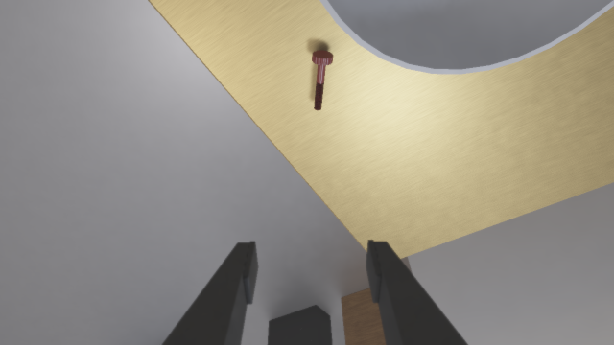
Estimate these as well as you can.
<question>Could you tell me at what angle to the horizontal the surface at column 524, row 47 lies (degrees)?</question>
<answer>73</answer>
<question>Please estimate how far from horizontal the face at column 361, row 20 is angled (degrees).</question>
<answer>64</answer>
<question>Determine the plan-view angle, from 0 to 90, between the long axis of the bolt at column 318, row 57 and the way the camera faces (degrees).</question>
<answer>5</answer>
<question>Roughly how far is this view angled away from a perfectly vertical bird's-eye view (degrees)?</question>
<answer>41</answer>
